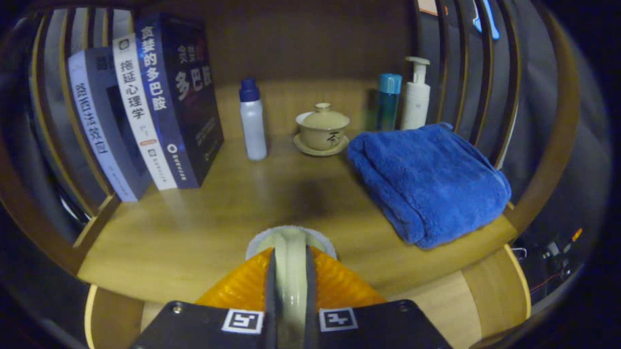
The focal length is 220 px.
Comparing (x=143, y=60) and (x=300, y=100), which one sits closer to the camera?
(x=143, y=60)

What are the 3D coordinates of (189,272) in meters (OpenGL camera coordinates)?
(-0.107, -0.103, -0.159)

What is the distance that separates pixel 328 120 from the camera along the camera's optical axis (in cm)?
30.5

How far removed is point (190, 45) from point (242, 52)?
10.7 cm

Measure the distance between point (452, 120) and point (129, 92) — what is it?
45.9 centimetres

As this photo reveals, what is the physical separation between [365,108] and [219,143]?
0.290 m

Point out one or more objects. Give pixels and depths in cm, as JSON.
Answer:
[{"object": "folded blue towel", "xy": [427, 181], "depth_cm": 19.1}, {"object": "saucer", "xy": [321, 153], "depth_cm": 32.2}, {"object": "blue cap", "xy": [248, 91], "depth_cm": 26.7}, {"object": "teal bottle", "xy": [388, 102], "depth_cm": 32.9}, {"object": "white pump bottle", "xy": [415, 94], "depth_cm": 32.1}, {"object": "wooden counter", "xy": [234, 215], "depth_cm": 22.8}]

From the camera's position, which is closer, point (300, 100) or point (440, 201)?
point (440, 201)

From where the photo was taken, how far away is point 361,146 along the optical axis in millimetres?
263

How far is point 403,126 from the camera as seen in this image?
37.0cm

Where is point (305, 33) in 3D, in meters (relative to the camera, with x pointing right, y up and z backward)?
(-0.003, 0.275, -0.304)

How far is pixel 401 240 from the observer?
0.196m

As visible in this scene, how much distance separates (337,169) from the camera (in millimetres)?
306

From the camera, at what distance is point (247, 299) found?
0.082 meters

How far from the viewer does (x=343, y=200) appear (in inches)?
9.83

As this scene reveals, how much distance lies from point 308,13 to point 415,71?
0.214 meters

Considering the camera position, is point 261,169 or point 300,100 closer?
point 261,169

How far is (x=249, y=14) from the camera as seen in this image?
10.34 inches
